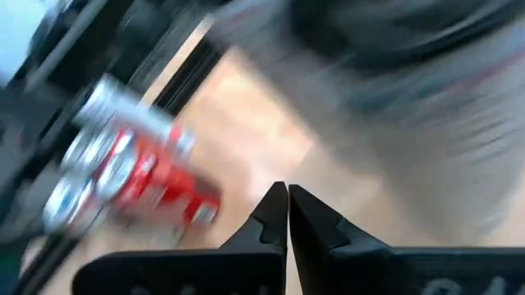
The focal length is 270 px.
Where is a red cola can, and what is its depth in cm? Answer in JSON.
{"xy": [156, 192], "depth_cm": 25.4}
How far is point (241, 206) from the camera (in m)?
0.310
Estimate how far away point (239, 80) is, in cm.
42.8
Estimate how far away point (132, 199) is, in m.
0.245
